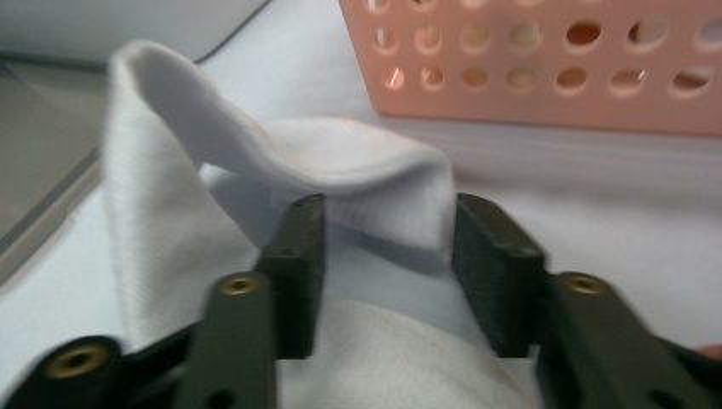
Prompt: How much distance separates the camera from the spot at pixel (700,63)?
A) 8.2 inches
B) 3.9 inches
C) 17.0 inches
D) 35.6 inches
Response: B

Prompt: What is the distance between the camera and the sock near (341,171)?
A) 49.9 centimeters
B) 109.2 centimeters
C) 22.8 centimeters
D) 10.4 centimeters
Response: D

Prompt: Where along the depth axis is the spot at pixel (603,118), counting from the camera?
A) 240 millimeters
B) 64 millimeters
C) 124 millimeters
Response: C

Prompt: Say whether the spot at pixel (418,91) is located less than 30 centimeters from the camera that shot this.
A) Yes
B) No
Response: A

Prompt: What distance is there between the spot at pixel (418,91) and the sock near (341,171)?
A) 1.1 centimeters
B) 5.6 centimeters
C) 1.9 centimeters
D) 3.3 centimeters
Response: B

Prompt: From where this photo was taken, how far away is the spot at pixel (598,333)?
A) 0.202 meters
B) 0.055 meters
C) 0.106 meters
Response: B

